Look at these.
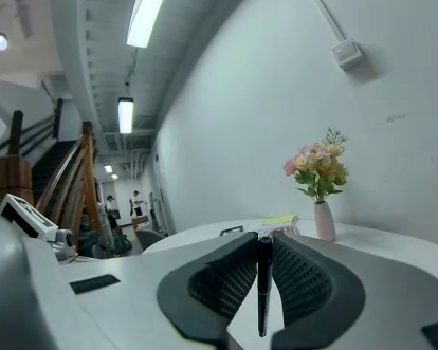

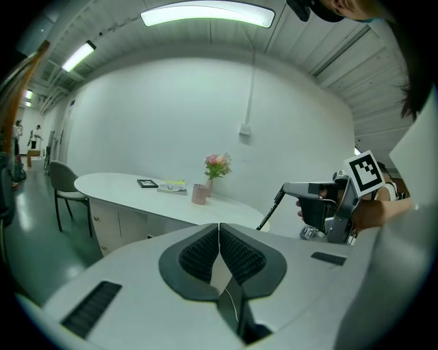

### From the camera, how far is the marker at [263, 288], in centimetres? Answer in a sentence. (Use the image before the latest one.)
From the lens, the marker at [263, 288] is about 12 centimeters away.

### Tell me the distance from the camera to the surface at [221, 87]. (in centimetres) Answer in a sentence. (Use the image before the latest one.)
From the lens, the surface at [221, 87] is about 107 centimeters away.

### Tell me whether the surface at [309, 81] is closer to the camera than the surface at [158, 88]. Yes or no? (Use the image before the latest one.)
yes

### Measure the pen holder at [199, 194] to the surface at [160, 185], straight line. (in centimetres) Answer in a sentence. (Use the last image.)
Going straight from the pen holder at [199, 194] to the surface at [160, 185] covers 33 centimeters.

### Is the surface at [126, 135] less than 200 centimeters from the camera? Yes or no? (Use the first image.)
no

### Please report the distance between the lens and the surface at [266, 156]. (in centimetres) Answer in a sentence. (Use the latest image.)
Seen from the camera, the surface at [266, 156] lies at a depth of 88 centimeters.

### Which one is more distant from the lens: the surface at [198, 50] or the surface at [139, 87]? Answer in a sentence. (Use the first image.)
Of the two, the surface at [198, 50] and the surface at [139, 87], the farther is the surface at [139, 87].

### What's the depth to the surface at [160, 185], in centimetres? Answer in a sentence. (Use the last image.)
The camera is separated from the surface at [160, 185] by 68 centimeters.

